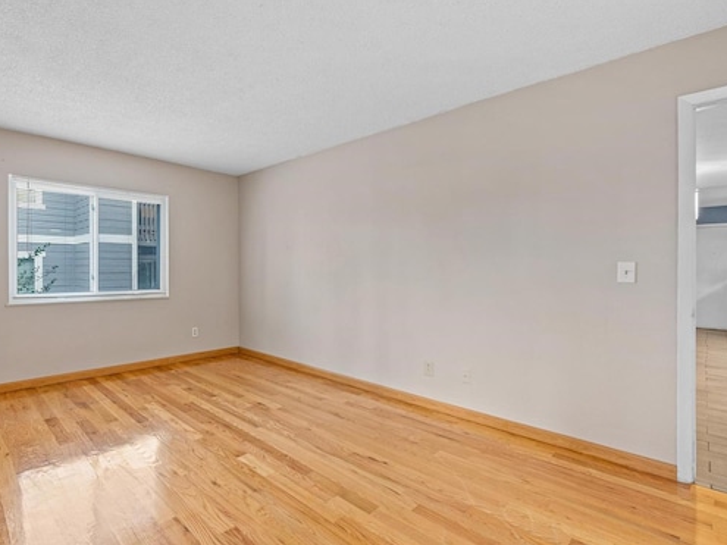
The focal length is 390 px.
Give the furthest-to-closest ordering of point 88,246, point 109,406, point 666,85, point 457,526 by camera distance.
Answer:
point 88,246
point 109,406
point 666,85
point 457,526

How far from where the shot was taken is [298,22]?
2032 millimetres

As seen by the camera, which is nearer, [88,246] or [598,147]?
[598,147]

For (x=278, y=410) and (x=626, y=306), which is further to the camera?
(x=278, y=410)

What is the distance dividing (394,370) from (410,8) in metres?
2.74

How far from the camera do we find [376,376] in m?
3.75

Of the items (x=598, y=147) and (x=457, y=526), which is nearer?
(x=457, y=526)

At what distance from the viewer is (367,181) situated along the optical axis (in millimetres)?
3835

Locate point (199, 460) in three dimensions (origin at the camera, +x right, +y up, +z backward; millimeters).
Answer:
(-988, -1118, -2243)

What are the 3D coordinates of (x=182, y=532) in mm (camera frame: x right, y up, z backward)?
(-789, -1126, -1627)

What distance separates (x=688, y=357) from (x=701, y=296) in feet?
23.1

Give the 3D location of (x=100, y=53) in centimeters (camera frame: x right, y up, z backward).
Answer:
(-157, 130, -218)

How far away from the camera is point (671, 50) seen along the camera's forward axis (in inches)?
94.6

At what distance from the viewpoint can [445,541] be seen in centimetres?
170

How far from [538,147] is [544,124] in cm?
15

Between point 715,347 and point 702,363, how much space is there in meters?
1.38

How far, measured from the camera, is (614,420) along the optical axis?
8.34ft

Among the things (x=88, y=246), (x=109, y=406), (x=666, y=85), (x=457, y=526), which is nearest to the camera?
(x=457, y=526)

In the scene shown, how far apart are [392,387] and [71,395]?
2.92 metres

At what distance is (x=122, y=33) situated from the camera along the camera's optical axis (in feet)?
6.59

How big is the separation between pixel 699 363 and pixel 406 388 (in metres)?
3.89

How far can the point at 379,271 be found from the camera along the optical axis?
3.74 metres

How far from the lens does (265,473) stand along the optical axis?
2142 mm
